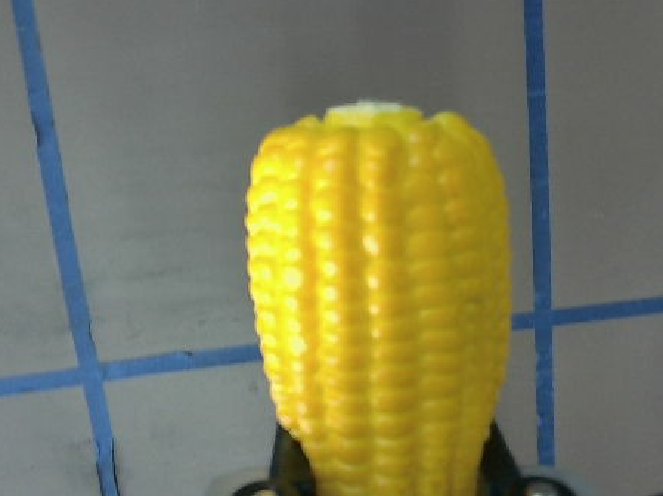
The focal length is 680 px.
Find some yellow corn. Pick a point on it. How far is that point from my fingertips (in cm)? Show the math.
Where the fingertips would meet: at (380, 437), depth ≈ 16.0 cm
Yellow corn: at (377, 219), depth ≈ 11.5 cm
Forward = object depth − fingertip depth = 11.5 − 16.0 = -4.5 cm
Right of the fingertips ≈ -0.4 cm
Down from the fingertips ≈ -5.3 cm
Total distance = √(forward² + right² + down²) = √((-4.5)² + (-0.4)² + (-5.3)²) = 7.0 cm
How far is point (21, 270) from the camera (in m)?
0.339
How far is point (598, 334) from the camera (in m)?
0.371
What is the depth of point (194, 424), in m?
0.362
